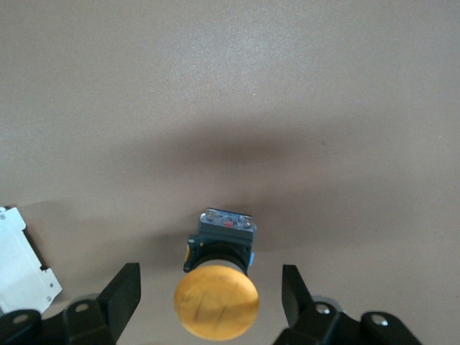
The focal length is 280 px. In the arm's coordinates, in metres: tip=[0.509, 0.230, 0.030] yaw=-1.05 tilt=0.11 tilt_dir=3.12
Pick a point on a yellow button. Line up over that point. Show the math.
Yellow button: pixel (215, 305)
Where the gripper would land: (213, 274)
Gap right in the picture ~ 0.006 m
Gap up in the picture ~ 0.010 m, ignoring height (the point only appears below the landing spot because of the viewpoint)
Picture right, in the arm's axes = (cos(yaw), sin(yaw)) = (cos(-1.05), sin(-1.05)) = (0.498, -0.867)
Picture up, in the arm's axes = (-sin(yaw), cos(yaw)) = (0.867, 0.498)
Move = gap right * picture right + gap up * picture up = 0.006 * (0.498, -0.867) + 0.010 * (0.867, 0.498) = (0.012, 0.000) m
Target = tip + move = (0.509, 0.230) + (0.012, 0.000) = (0.521, 0.230) m
Length of the move = sqrt(0.012**2 + 0.000**2) = 0.012 m
Already lined up (within 0.02 m)? 0.012 < 0.02, so yes
